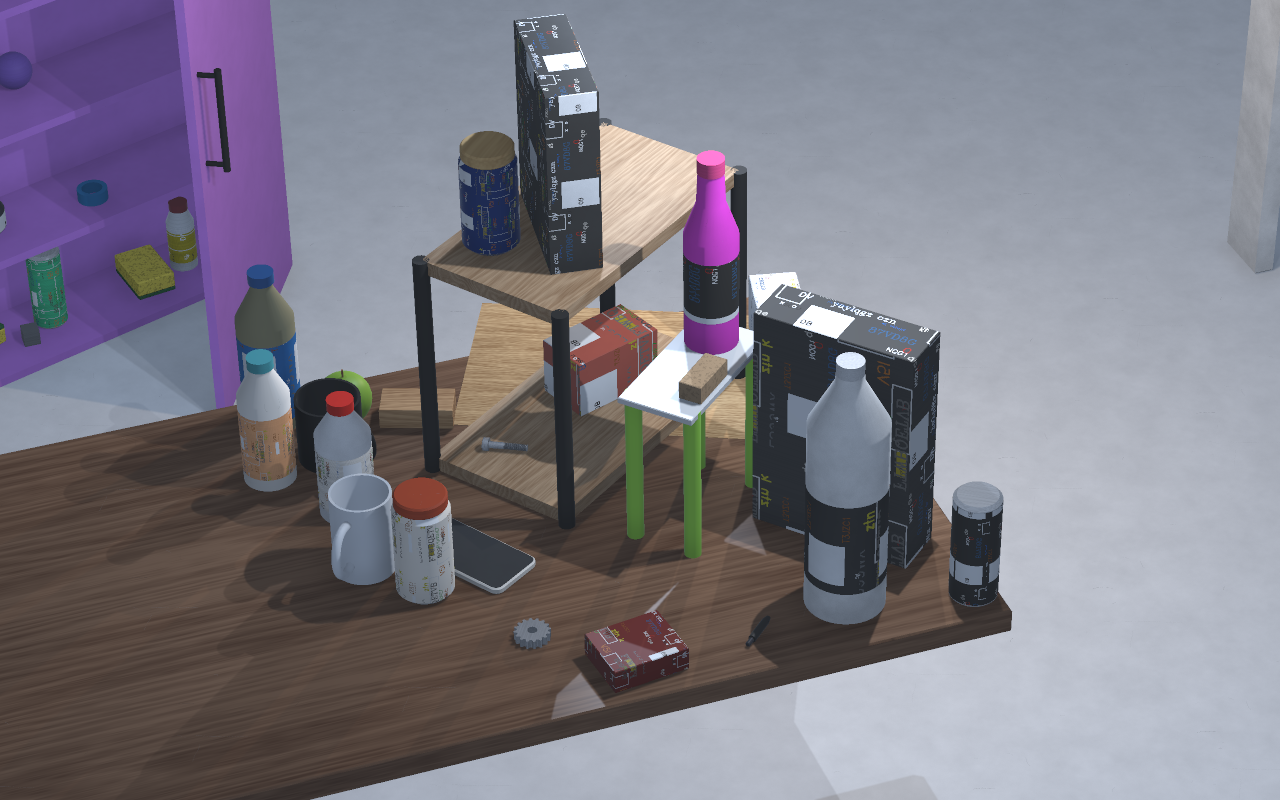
> Quick one: depth of the gear at column 532, row 633? Measure in meters. Number only.
3.71
> Please determine how far apart the plug at column 758, row 630 and the box at column 803, row 376 are. Measure in meters. Number only.
0.27
> Depth estimate for the jar at column 422, row 541, please. Measure in meters. Number only.
3.71
> Estimate depth: the box at column 803, row 376. Measure in meters. Number only.
3.73
> Which object, the spot at pixel column 25, row 236 or the plug at column 758, row 630, has more distance to the camera?
spot at pixel column 25, row 236
